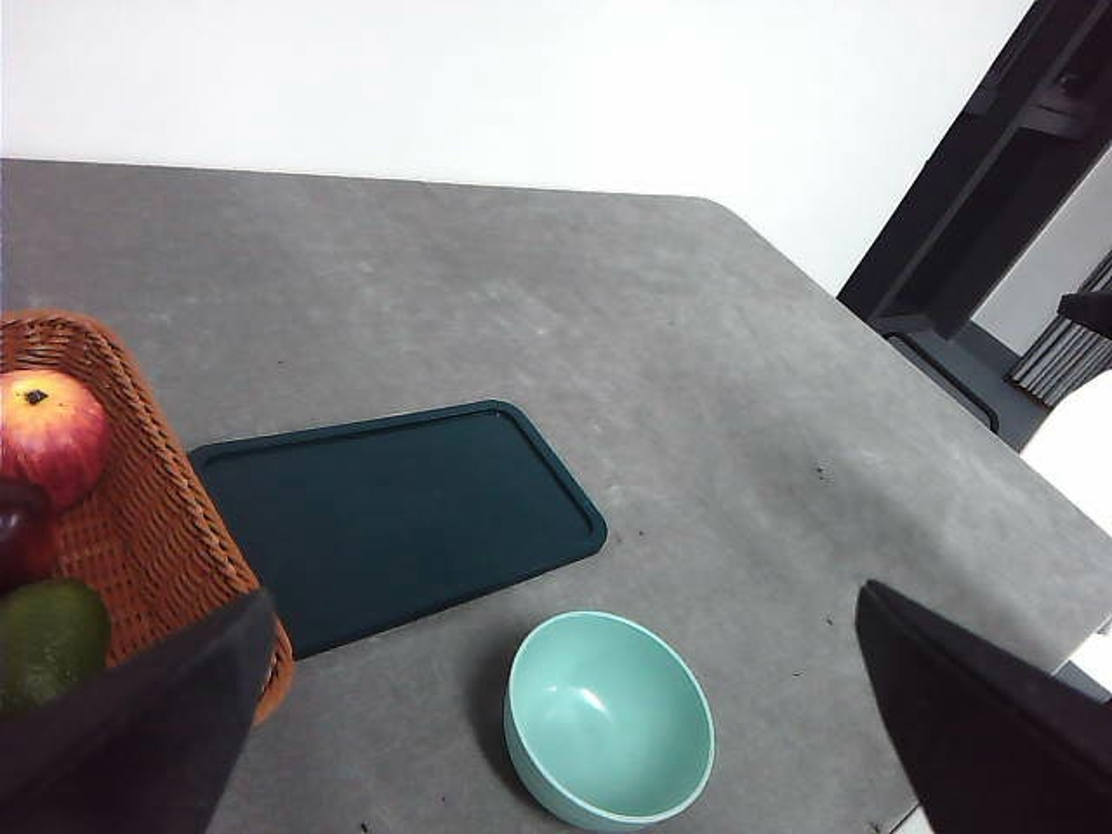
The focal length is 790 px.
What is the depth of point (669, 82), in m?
1.029
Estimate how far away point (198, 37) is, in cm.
68.6
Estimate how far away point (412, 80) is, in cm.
82.9
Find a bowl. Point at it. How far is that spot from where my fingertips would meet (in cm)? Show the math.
Where the fingertips would meet: pixel (575, 606), depth ≈ 12.3 cm
Bowl: pixel (608, 720), depth ≈ 47.2 cm
Ahead = object depth − fingertip depth = 47.2 − 12.3 = 34.9 cm
Right of the fingertips ≈ 2.3 cm
Down from the fingertips ≈ 15.1 cm
Straight-line distance = √(ahead² + right² + down²) = √(34.9² + 2.3² + 15.1²) = 38.1 cm
